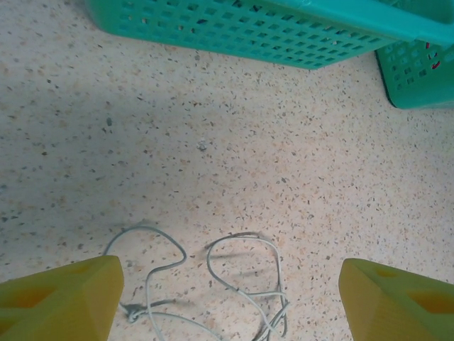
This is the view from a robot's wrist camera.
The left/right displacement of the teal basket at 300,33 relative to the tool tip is 4 centimetres right.
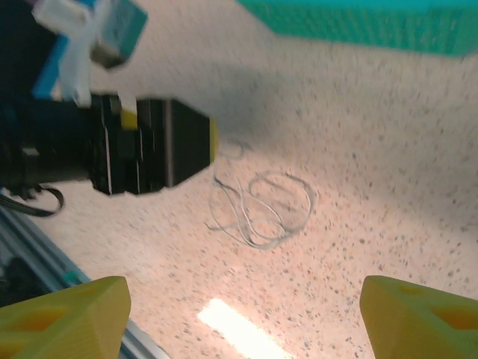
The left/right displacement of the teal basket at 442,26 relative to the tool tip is 13 centimetres right.
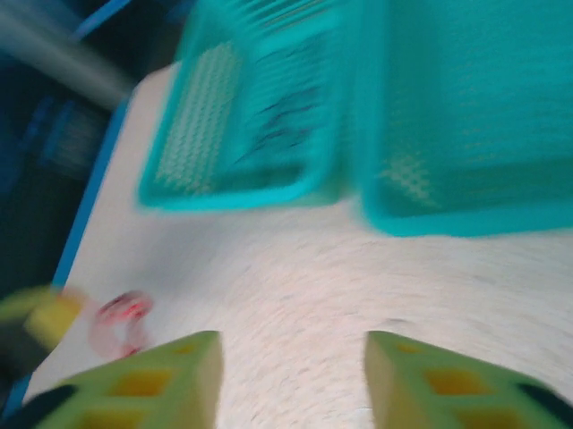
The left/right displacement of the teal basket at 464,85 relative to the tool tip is 17 centimetres right.
